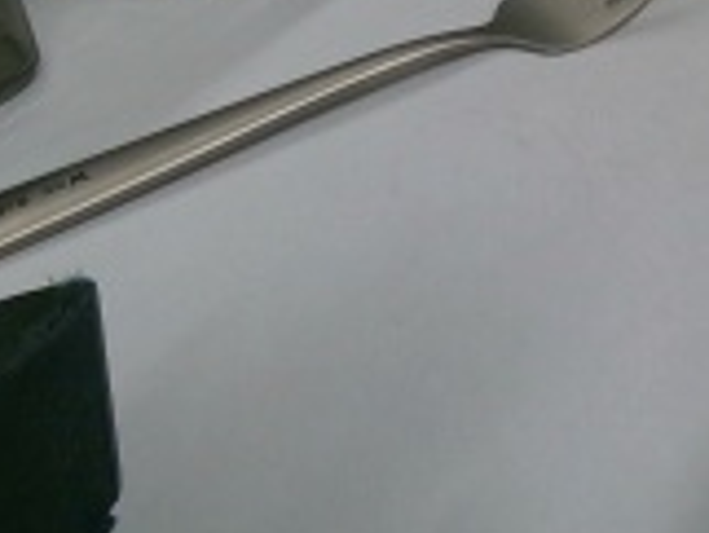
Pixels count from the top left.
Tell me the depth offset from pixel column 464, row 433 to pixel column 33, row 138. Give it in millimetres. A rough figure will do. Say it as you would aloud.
forty-five millimetres
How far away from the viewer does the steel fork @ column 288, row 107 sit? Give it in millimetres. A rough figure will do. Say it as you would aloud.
one hundred ninety-six millimetres
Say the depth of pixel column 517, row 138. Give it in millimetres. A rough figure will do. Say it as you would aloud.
one hundred ninety-two millimetres
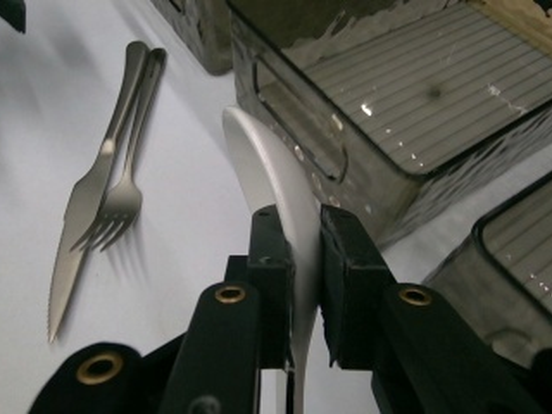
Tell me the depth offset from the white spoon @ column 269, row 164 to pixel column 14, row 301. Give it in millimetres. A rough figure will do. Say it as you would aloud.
ninety-one millimetres
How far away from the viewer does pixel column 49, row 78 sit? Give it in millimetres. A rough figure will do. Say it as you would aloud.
two hundred seventy-seven millimetres
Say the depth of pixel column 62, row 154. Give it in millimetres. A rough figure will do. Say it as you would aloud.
two hundred forty-one millimetres
